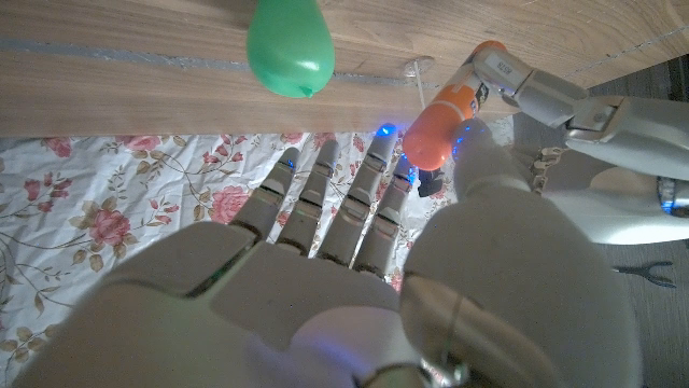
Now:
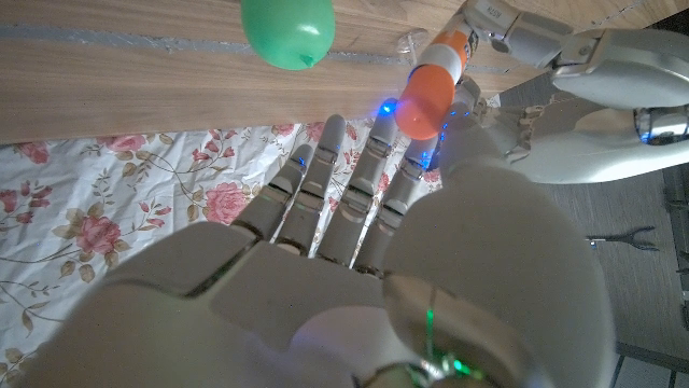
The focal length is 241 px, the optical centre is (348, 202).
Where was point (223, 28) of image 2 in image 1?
[234, 51]
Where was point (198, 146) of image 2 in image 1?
[209, 149]
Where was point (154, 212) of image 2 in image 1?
[163, 210]
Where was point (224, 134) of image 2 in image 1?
[234, 139]
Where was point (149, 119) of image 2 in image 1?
[164, 122]
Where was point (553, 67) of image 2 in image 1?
moved
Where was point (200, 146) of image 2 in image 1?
[211, 149]
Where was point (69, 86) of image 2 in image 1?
[92, 93]
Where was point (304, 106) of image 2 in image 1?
[313, 118]
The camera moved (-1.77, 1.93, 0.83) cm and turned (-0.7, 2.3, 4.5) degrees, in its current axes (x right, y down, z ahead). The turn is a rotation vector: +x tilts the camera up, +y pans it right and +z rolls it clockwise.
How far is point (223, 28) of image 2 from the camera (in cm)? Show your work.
Same point in image 1: (234, 51)
Lens distortion: small, but non-square pixels can throw off triangulation
Depth by eye: about 24.0 cm
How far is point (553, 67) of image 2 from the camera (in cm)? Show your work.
Same point in image 1: it moved, so can't triangulate
Depth by eye: about 14.1 cm
